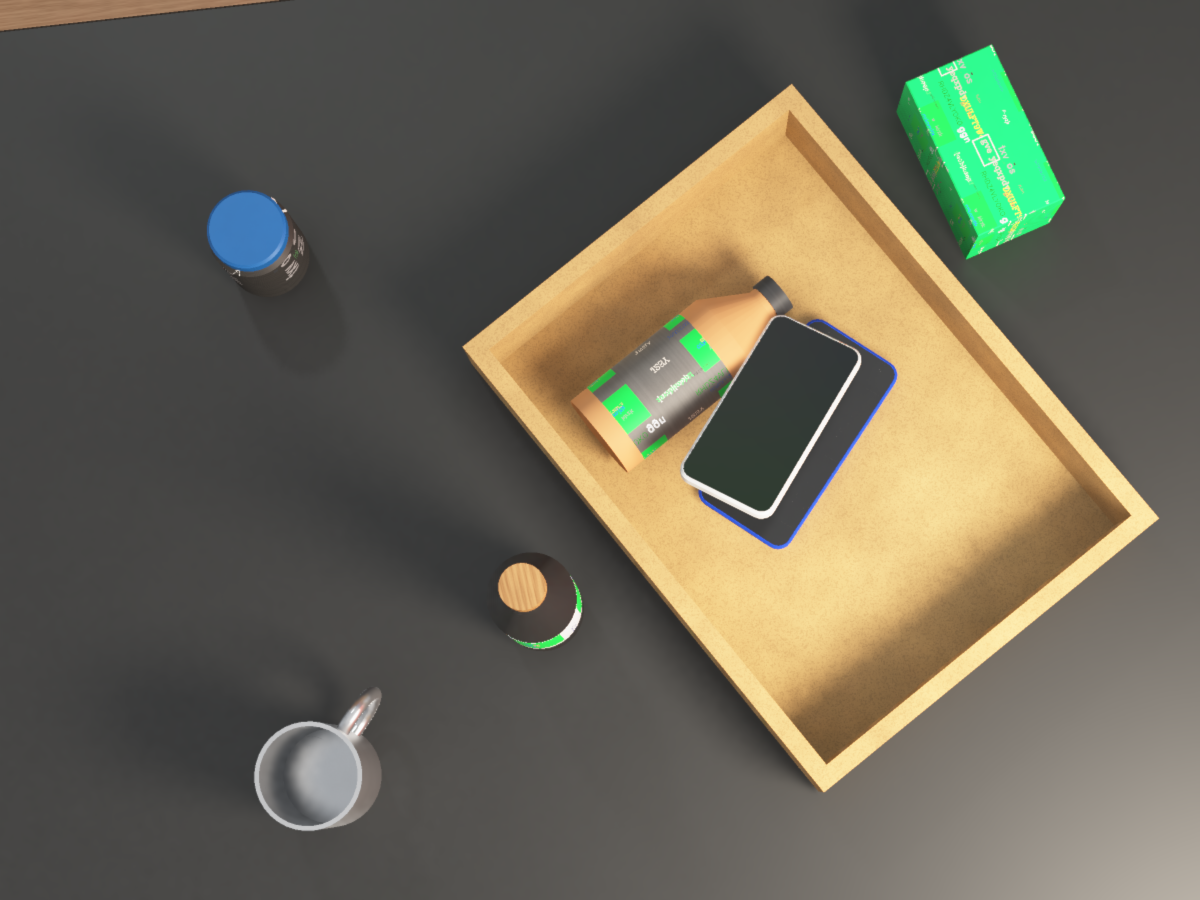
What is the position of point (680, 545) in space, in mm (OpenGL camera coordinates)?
(58, -69, -1828)

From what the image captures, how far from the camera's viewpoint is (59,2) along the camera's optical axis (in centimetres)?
280.1

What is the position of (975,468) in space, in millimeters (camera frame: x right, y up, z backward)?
(272, -13, -1828)

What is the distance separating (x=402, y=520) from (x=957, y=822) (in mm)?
455

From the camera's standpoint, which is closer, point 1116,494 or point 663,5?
point 1116,494

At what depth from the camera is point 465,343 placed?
1.856m

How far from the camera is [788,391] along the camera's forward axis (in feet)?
5.814

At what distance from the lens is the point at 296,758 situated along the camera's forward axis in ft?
5.963

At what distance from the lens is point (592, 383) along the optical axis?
180.6 centimetres

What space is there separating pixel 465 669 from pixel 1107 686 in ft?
1.515

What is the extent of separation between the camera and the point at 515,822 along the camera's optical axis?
71.27 inches

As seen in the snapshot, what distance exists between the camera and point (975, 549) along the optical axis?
1.821 m

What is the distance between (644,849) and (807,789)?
0.124 meters

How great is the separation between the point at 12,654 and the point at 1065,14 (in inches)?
35.72

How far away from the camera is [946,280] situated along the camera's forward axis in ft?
5.818
